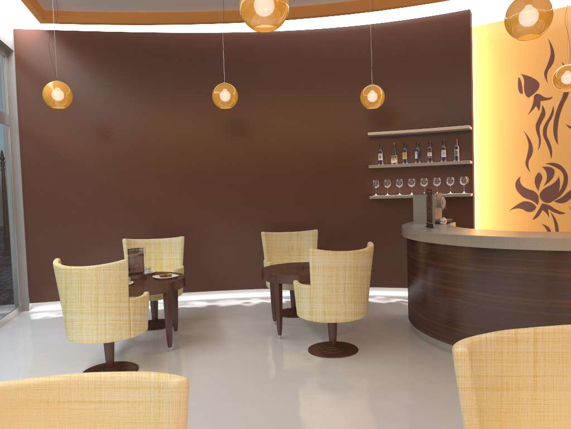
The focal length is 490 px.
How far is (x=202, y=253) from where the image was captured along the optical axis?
7.17 meters

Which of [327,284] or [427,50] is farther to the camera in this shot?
[427,50]

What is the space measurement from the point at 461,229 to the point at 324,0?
3.66 metres

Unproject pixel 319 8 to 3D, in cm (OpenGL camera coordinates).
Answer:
(45, 277, -664)

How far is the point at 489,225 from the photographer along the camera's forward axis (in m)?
7.20

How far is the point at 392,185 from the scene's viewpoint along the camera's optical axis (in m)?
6.94

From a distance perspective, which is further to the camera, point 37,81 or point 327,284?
point 37,81

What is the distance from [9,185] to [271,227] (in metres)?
3.54

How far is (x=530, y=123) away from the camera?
6.80 metres

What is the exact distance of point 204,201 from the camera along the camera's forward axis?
7133 millimetres

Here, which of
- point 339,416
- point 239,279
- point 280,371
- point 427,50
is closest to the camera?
point 339,416

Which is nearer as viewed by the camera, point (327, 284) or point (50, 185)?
point (327, 284)

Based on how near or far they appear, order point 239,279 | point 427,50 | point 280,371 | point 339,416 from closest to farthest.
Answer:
point 339,416 → point 280,371 → point 427,50 → point 239,279

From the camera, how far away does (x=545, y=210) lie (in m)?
6.75

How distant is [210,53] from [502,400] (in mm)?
6315

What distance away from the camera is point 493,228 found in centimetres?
717

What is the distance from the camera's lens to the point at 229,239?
283 inches

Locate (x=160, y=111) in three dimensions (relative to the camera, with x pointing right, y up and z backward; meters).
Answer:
(-1.76, 1.46, -7.00)

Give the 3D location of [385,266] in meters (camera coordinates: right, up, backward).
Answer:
(1.42, -0.74, -7.04)

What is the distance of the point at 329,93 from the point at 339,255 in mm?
3473

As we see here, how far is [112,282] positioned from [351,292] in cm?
201

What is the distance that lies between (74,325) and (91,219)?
319cm

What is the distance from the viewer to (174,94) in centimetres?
702
